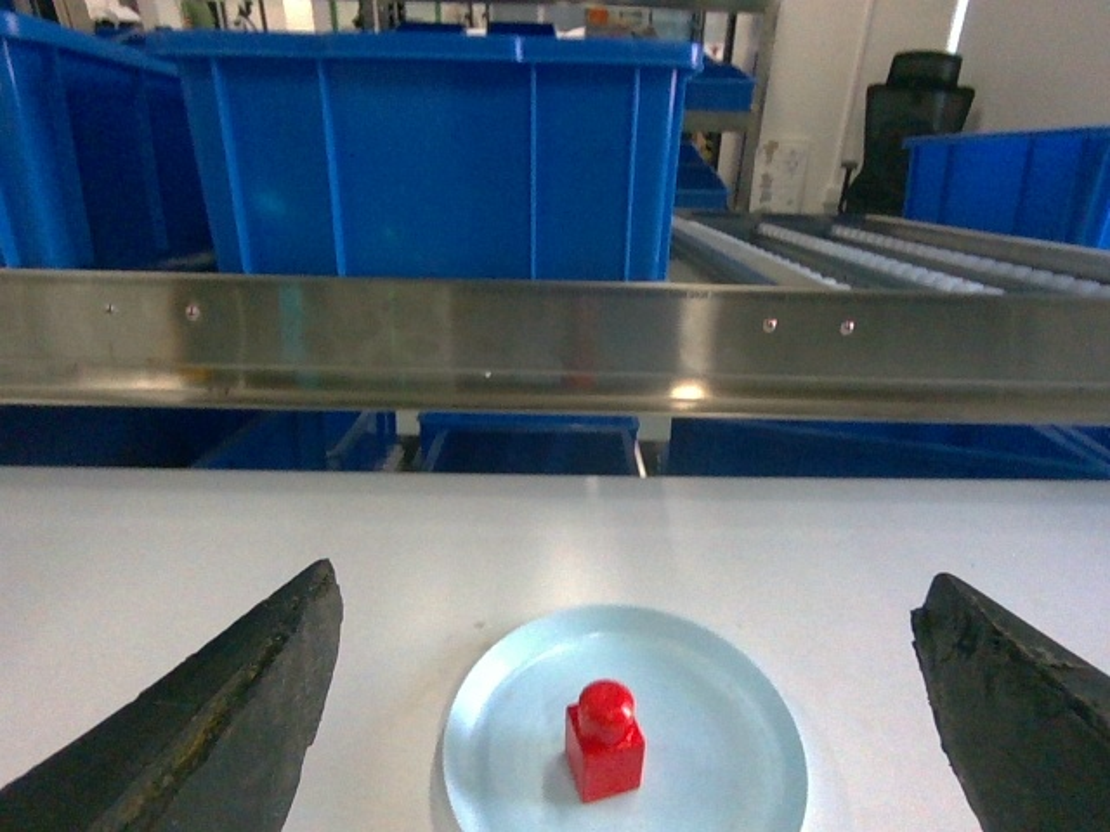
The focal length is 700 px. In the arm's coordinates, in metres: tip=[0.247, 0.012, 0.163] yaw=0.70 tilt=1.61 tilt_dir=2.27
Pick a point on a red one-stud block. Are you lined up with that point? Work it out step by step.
Red one-stud block: at (606, 741)
Going straight down, the gripper lands: below the picture
Gap right in the picture ≈ 0.011 m
Gap up in the picture ≈ 0.139 m
Picture right, in the arm's axes = (cos(yaw), sin(yaw)) = (cos(0.70), sin(0.70)) = (0.765, 0.644)
Picture up, in the arm's axes = (-sin(yaw), cos(yaw)) = (-0.644, 0.765)
Move = gap right × picture right + gap up × picture up = 0.011 × (0.765, 0.644) + 0.139 × (-0.644, 0.765) = (-0.081, 0.113) m
Target = tip + move = (0.247, 0.012) + (-0.081, 0.113) = (0.166, 0.125) m
Length of the move = √((-0.081)² + 0.113²) = 0.139 m
Lined up (within 0.02 m)? 0.139 ≥ 0.02, so no
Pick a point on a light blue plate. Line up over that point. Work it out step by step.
Light blue plate: at (729, 695)
Going straight down, the gripper lands: below the picture
Gap right in the picture ≈ 0.085 m
Gap up in the picture ≈ 0.197 m
Picture right, in the arm's axes = (cos(yaw), sin(yaw)) = (cos(0.70), sin(0.70)) = (0.765, 0.644)
Picture up, in the arm's axes = (-sin(yaw), cos(yaw)) = (-0.644, 0.765)
Move = gap right × picture right + gap up × picture up = 0.085 × (0.765, 0.644) + 0.197 × (-0.644, 0.765) = (-0.062, 0.205) m
Target = tip + move = (0.247, 0.012) + (-0.062, 0.205) = (0.185, 0.217) m
Length of the move = √((-0.062)² + 0.205²) = 0.214 m
Lined up before the move (within 0.02 m)? 0.214 ≥ 0.02, so no
